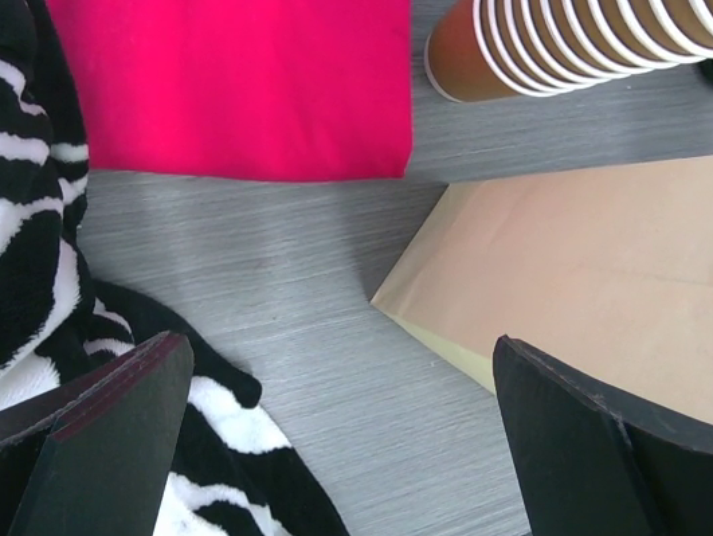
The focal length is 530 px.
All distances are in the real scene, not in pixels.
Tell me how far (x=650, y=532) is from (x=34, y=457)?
8.7cm

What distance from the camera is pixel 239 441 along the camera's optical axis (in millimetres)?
340

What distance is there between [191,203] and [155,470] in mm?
246

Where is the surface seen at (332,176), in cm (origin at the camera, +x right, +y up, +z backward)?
(-1.6, 6.1, -35.8)

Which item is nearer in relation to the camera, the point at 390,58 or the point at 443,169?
the point at 390,58

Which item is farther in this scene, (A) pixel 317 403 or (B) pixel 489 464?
(B) pixel 489 464

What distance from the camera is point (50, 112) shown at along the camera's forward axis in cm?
27.5

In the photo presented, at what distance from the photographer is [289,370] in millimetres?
373

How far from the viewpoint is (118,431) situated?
10.1 cm

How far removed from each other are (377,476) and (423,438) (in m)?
0.046

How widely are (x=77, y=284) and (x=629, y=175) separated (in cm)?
25.6

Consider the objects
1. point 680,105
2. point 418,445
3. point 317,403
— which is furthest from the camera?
point 680,105

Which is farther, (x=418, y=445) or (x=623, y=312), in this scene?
(x=418, y=445)

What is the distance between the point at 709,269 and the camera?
178 mm

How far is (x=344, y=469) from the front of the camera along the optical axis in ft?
1.292

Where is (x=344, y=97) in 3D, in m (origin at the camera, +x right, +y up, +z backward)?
(-0.008, 0.110, -0.343)

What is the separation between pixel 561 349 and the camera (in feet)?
0.683

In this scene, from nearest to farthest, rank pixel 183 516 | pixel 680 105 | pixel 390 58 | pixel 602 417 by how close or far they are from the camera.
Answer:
pixel 602 417
pixel 183 516
pixel 390 58
pixel 680 105

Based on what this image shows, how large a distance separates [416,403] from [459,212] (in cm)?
15.4

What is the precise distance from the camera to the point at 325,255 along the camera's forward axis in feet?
1.227

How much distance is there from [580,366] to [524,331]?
0.125 ft

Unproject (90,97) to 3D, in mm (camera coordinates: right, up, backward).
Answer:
(-150, 96, -297)

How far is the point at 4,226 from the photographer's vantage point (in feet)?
0.654
